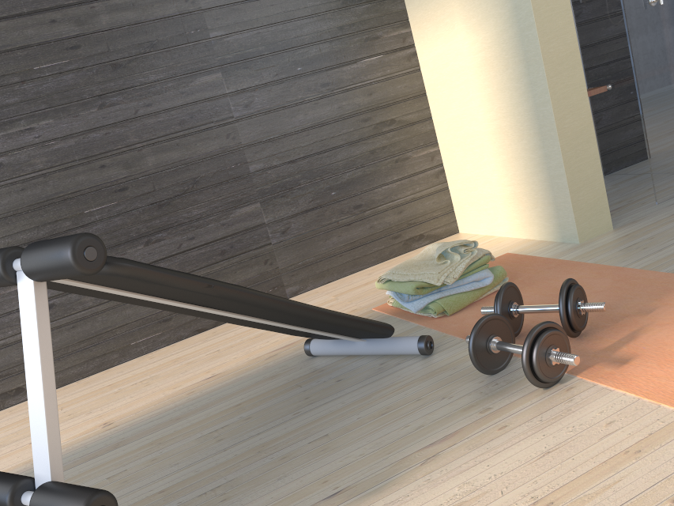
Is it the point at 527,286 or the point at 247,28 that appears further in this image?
the point at 247,28

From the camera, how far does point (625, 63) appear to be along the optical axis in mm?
3780

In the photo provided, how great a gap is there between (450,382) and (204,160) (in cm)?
169

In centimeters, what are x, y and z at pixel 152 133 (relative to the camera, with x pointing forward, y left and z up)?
(308, 81, 53)

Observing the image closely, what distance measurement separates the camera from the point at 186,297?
1.66 meters

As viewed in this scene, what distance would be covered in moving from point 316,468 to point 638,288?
1271 mm

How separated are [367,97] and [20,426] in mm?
2164

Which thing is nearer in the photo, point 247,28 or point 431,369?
point 431,369

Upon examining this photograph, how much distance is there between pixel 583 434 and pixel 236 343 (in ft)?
5.48

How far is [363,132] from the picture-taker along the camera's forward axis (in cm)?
352

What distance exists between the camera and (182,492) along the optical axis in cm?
181

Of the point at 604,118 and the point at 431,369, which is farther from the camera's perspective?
the point at 604,118

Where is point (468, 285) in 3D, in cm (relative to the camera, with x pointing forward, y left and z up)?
(261, -49, -12)

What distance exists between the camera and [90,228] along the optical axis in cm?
300

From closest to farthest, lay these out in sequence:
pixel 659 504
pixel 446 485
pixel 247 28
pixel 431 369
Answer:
pixel 659 504 < pixel 446 485 < pixel 431 369 < pixel 247 28

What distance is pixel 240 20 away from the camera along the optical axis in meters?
3.21

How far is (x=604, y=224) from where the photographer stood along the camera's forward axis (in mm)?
3064

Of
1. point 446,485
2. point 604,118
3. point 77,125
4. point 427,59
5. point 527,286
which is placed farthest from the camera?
point 604,118

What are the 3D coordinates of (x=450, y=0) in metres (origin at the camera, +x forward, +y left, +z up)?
(3.24, -0.52, 1.16)

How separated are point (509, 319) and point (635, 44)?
1.64 meters

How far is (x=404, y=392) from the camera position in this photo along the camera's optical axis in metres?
2.04

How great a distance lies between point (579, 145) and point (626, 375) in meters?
1.43

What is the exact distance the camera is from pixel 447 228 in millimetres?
3774
